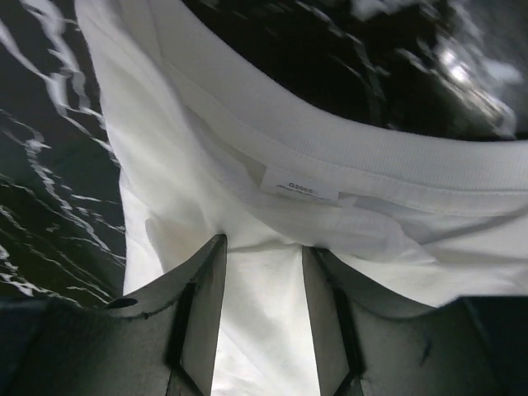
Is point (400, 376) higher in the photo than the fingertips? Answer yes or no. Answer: no
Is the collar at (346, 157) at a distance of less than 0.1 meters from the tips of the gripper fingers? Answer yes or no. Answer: yes
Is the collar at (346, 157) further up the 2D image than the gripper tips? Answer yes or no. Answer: yes
